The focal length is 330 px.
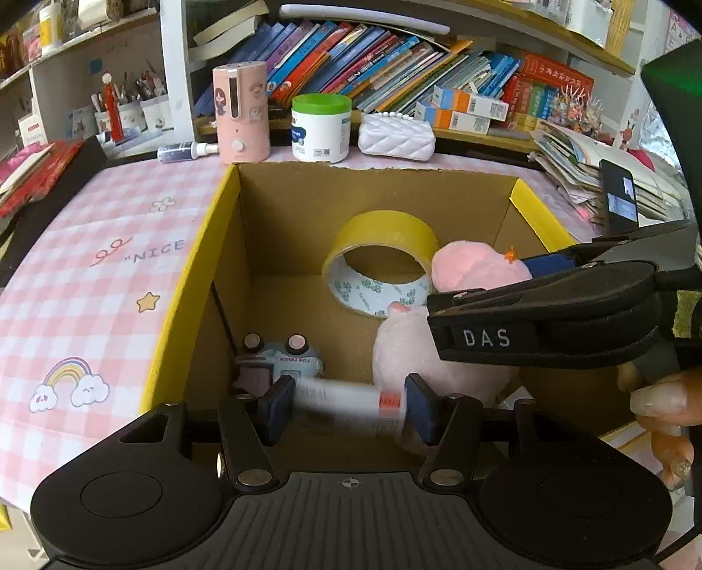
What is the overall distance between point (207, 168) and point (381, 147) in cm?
28.2

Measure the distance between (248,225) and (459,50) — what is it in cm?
54.9

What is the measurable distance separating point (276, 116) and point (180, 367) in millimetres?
545

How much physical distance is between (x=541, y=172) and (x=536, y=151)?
0.046 meters

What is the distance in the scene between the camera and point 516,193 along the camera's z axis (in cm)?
24.7

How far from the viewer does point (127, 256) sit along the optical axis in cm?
31.5

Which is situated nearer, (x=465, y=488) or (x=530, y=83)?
(x=465, y=488)

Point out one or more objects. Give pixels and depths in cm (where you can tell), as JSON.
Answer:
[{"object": "pink plush chick", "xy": [474, 272], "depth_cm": 17.8}, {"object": "phone", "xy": [619, 197], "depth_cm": 36.8}, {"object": "pale pink plush", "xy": [421, 355]}, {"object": "white quilted purse", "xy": [397, 138], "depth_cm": 47.1}, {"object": "yellow tape roll", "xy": [382, 263], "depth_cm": 29.9}, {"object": "red label", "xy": [390, 401]}]

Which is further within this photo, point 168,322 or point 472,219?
point 472,219

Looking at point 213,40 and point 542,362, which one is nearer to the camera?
point 542,362

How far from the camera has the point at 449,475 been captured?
60mm

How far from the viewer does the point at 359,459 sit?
0.200 meters

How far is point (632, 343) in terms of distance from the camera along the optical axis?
0.062 metres

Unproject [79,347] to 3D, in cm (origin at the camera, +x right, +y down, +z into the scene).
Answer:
(-26.1, 4.3, 23.0)

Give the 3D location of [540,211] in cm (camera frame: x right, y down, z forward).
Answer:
(14.6, -7.1, 21.7)

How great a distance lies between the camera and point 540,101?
55.5 cm

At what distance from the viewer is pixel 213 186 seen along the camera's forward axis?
42.1 cm

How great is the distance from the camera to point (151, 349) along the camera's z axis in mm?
241
